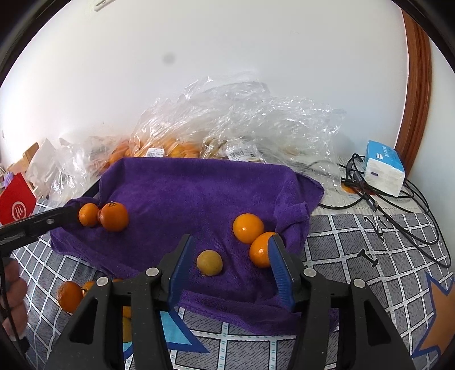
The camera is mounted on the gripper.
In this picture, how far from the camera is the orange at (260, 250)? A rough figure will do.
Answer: Approx. 16cm
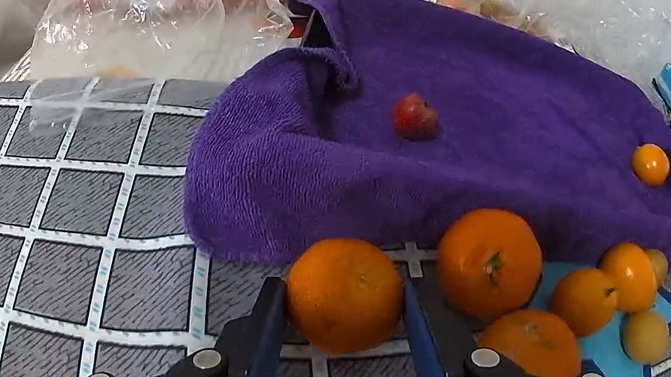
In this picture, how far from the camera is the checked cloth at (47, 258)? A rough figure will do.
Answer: Approx. 12cm
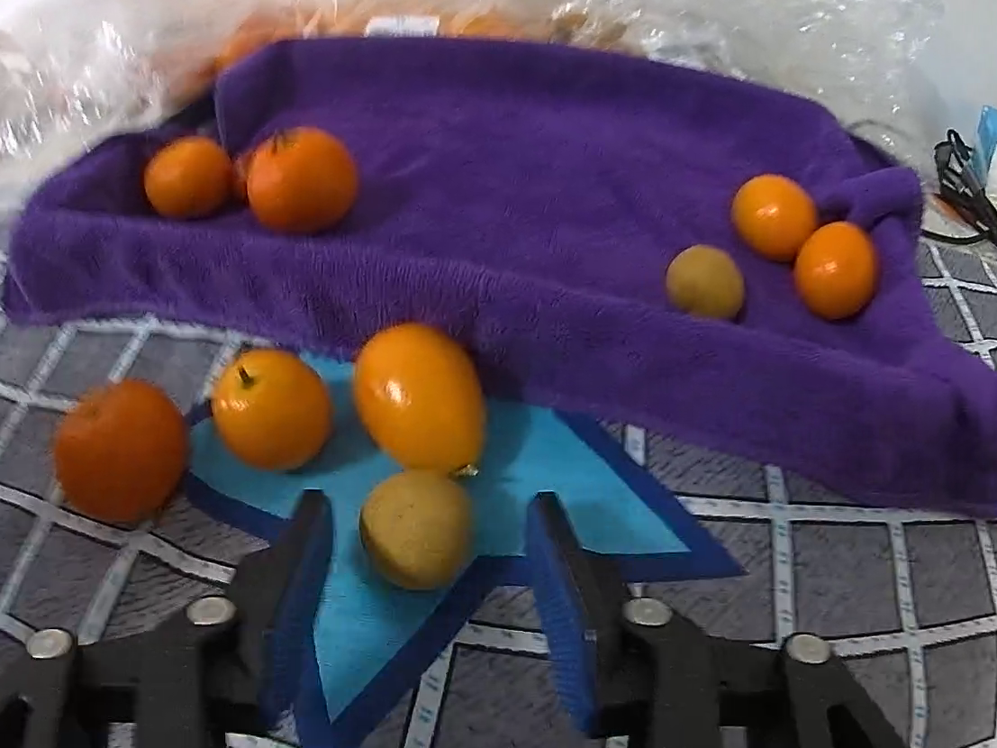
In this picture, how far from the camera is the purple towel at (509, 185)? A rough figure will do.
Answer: Approx. 22cm
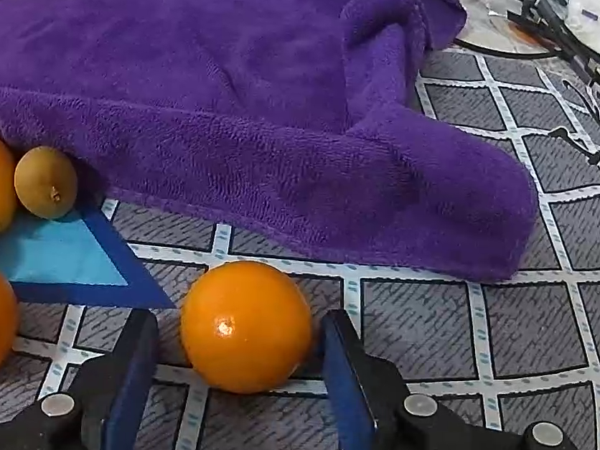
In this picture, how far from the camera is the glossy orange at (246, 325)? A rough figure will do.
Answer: Approx. 10cm
